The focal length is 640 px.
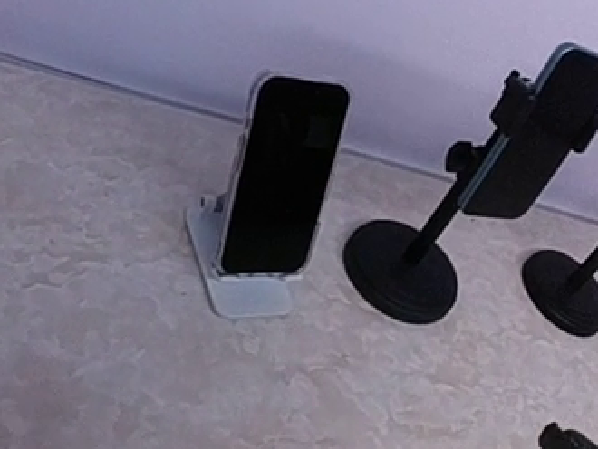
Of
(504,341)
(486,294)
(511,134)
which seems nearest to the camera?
(511,134)

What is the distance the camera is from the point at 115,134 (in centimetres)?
56.4

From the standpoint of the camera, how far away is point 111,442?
364mm

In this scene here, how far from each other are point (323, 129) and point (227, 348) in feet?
0.552

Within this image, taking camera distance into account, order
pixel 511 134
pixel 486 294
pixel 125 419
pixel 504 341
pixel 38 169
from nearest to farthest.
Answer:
pixel 125 419 < pixel 511 134 < pixel 38 169 < pixel 504 341 < pixel 486 294

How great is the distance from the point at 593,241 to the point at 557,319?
0.208 meters

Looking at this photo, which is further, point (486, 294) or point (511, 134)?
point (486, 294)

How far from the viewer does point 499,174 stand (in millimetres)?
433

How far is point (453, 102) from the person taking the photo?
691mm

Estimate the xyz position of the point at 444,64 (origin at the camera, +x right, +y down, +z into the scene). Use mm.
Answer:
(157, -168, 655)

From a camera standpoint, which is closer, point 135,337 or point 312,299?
point 135,337

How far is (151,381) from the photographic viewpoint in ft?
1.335

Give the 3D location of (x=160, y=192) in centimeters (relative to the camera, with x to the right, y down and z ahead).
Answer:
(-11.7, -2.6, 53.4)

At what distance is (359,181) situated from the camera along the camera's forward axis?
661 mm

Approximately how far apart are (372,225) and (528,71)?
0.265 meters

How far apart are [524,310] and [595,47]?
30.4 cm

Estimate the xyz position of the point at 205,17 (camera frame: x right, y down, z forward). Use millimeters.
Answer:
(-90, -202, 596)

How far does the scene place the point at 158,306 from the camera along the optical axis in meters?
0.452

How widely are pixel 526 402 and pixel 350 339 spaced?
0.174m

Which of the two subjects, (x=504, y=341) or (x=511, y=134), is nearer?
(x=511, y=134)

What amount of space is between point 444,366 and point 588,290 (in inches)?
9.71

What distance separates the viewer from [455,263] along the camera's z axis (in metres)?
0.626

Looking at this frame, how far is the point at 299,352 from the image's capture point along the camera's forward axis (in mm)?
475
